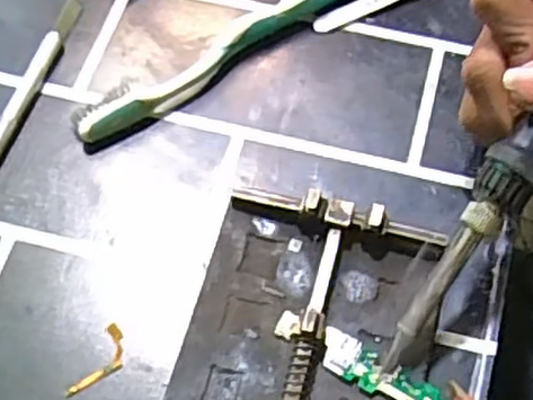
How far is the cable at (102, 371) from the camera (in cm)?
28.9
